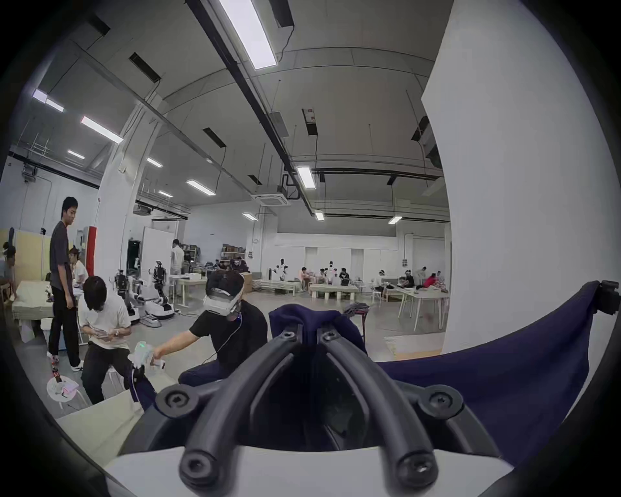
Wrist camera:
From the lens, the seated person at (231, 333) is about 3.4 feet away.
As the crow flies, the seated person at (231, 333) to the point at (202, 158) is 24.9 feet.
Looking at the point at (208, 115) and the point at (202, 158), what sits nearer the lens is the point at (208, 115).
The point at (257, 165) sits 22.9 feet from the camera.
